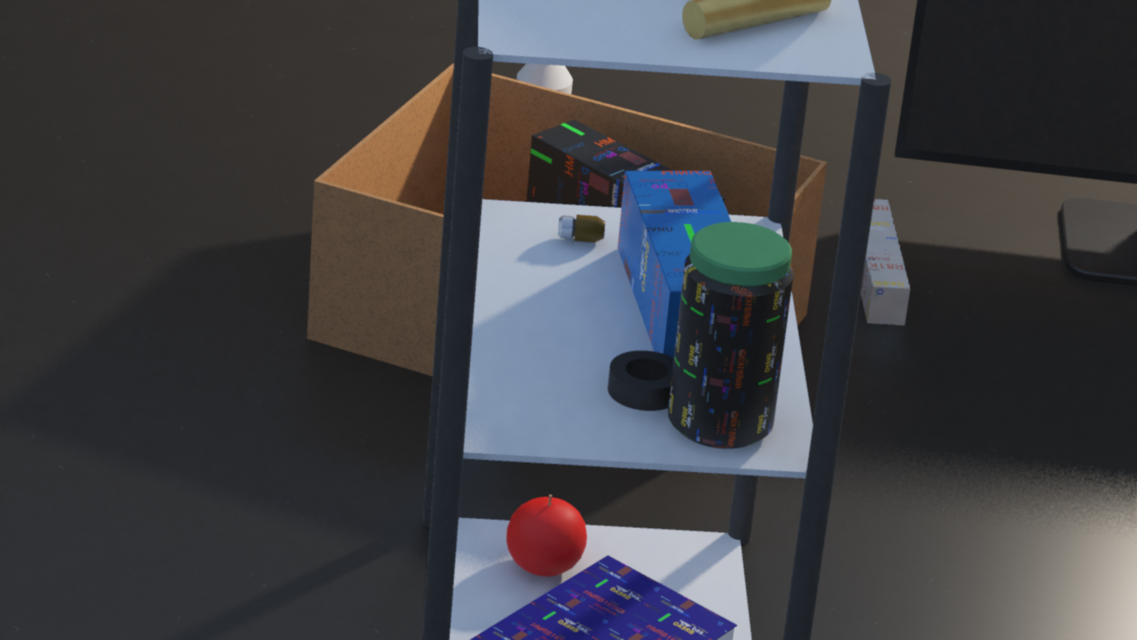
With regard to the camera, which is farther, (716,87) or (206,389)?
(716,87)

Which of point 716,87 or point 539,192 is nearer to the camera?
point 539,192

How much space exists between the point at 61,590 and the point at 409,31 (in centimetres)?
117.3

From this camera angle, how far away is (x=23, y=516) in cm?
270.9

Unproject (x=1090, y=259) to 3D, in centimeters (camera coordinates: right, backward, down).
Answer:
(53.8, -325.1, -6.2)

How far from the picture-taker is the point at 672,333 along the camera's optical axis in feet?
7.740

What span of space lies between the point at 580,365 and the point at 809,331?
2.474ft

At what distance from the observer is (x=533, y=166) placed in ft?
10.041

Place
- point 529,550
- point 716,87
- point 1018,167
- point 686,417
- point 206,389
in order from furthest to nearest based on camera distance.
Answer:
1. point 716,87
2. point 1018,167
3. point 206,389
4. point 529,550
5. point 686,417

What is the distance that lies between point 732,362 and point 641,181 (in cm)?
28.8

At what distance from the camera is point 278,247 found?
3156mm

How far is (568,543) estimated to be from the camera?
8.697 feet

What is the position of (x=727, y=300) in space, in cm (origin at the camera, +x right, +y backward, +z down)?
(11.2, -222.1, -1.4)

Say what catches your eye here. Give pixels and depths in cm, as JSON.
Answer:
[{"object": "box", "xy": [884, 271], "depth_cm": 312.3}, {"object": "jar", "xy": [731, 335], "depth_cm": 223.4}]

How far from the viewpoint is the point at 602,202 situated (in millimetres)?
3006

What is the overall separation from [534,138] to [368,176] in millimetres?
165

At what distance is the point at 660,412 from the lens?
2326 mm

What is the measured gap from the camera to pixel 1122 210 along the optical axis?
335.3 cm
